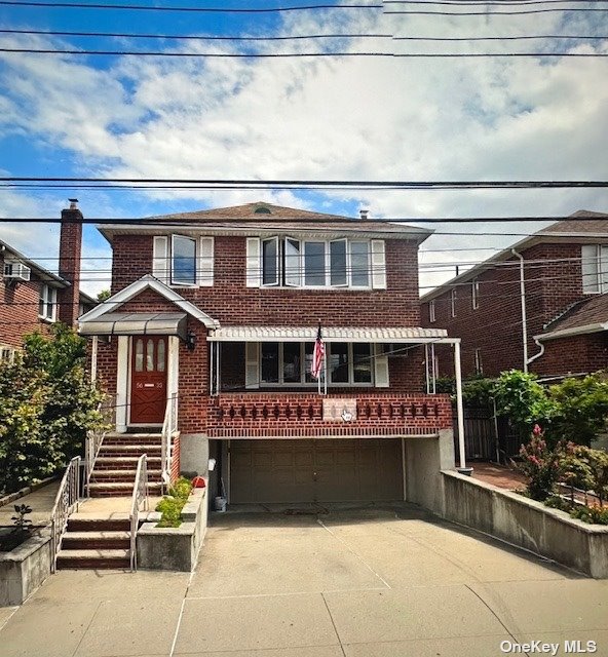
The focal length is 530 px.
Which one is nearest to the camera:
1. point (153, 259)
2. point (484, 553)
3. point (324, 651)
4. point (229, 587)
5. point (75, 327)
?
point (324, 651)

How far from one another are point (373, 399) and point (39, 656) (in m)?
8.32

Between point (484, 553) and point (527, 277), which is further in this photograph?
point (527, 277)

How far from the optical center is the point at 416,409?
1226 centimetres

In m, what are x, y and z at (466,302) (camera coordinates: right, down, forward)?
(6.42, -1.03, 21.00)

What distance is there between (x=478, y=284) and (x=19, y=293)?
1626cm

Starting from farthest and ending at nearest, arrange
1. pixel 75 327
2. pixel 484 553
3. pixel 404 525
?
pixel 75 327
pixel 404 525
pixel 484 553

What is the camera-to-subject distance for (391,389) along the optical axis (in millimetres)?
14562

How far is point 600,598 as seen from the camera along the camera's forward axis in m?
6.24

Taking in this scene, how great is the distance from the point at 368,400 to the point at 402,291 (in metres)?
4.15

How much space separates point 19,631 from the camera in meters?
5.39

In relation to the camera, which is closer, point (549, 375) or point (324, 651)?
point (324, 651)

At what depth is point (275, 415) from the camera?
464 inches

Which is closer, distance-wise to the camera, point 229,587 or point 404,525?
point 229,587

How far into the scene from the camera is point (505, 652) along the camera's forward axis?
5.01 m

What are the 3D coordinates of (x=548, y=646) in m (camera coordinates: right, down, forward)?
(2.34, 3.04, 5.09)

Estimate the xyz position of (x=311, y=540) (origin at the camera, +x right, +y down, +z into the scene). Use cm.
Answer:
(14, 383, 961)

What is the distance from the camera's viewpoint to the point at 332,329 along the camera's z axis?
13758 mm

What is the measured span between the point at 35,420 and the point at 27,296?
1336 cm

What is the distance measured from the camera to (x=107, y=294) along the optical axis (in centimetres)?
2323

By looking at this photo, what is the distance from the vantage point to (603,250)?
53.9 ft

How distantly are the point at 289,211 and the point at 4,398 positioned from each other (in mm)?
11514

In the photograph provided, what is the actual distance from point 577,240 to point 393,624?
14225mm
